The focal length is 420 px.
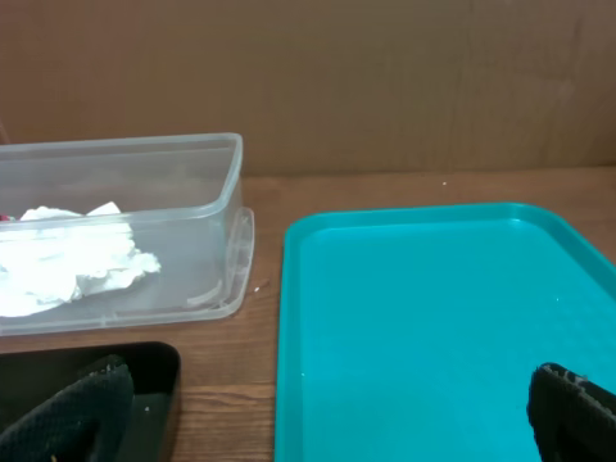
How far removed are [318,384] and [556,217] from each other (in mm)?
325

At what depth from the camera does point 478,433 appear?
249 mm

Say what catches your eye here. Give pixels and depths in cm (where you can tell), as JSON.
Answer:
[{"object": "flat teal plastic tray", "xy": [460, 295], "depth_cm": 36.2}, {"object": "clear plastic rectangular tub", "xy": [222, 193]}, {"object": "crumpled white paper napkins", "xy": [49, 263], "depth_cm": 34.8}]

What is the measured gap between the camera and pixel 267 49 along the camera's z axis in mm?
527

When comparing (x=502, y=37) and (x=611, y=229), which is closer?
(x=611, y=229)

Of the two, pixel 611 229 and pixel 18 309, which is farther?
pixel 611 229

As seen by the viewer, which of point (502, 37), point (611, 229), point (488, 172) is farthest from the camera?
point (488, 172)

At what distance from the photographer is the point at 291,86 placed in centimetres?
55.1

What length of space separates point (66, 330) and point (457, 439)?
313mm

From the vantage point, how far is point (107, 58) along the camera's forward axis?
540 millimetres

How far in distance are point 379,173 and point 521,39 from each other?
25.0 centimetres

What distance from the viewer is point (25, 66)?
0.55m

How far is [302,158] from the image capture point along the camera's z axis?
60.3cm

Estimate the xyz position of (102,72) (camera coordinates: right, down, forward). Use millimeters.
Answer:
(-264, -204, 549)

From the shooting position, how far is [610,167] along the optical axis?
583 mm

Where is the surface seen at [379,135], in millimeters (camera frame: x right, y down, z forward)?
(101, -134, 581)

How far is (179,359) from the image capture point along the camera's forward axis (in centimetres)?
26.2

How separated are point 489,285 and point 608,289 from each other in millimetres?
103
